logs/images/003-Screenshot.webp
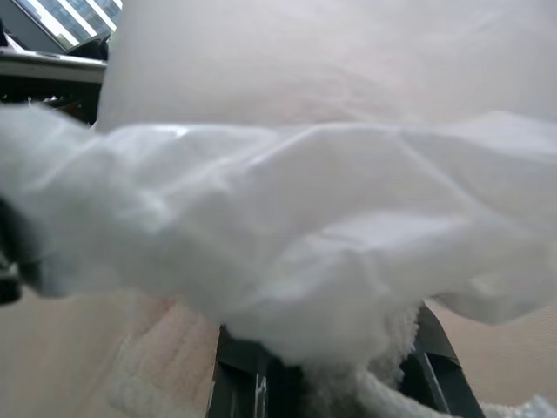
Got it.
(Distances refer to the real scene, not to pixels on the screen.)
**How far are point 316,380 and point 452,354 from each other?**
Around 2.5 cm

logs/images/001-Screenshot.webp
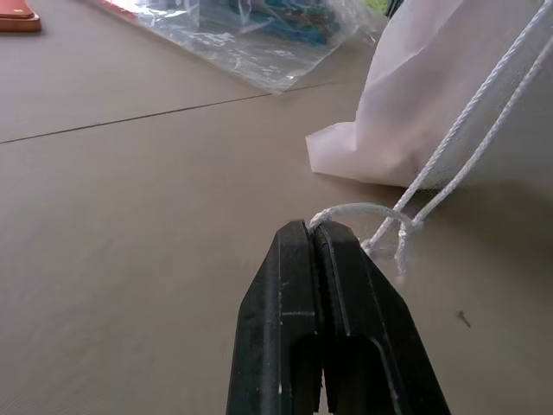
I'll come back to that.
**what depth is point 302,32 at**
Around 41.1 cm

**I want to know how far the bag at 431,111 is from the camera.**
Around 20.3 cm

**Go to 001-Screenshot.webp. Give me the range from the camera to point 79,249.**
Around 13.7 cm

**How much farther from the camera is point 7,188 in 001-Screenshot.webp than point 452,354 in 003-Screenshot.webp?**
8.5 cm

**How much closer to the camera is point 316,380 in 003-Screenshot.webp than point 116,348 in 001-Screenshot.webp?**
5.0 cm

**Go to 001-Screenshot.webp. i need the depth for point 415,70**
Around 19.2 cm

